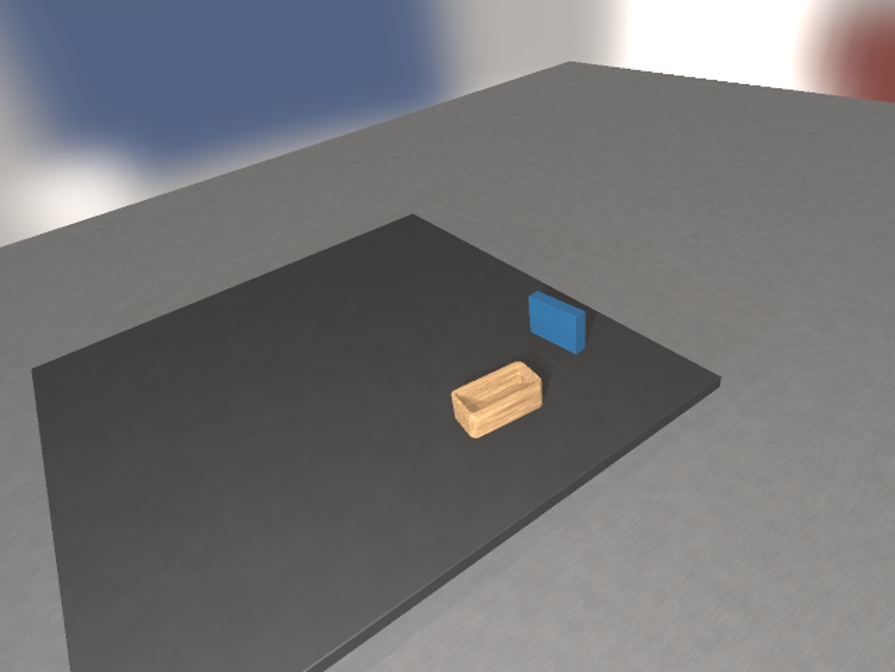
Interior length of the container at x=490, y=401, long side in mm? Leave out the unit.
149

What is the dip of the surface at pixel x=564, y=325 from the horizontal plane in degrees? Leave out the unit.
90

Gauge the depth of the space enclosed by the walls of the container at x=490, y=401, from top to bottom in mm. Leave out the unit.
51

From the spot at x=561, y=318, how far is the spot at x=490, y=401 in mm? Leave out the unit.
236

